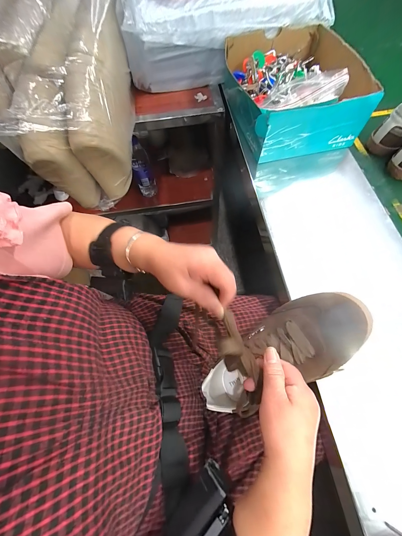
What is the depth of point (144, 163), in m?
0.76
